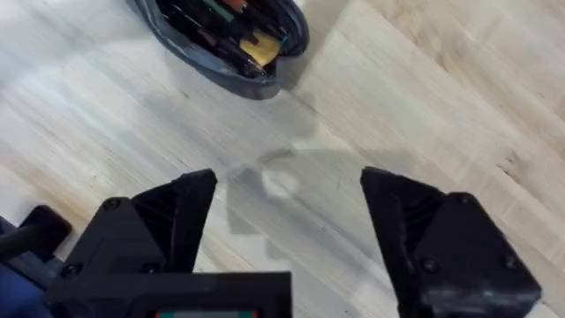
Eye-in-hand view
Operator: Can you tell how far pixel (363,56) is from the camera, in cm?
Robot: Maybe 37.0 cm.
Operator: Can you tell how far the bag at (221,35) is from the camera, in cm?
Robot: Maybe 32.9 cm.
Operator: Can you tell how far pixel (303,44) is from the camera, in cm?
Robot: Maybe 32.1 cm.
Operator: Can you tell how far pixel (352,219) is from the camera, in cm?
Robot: Maybe 37.8 cm.
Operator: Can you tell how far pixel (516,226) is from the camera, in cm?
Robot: Maybe 38.5 cm.
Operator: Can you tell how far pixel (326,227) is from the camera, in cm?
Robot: Maybe 37.8 cm.
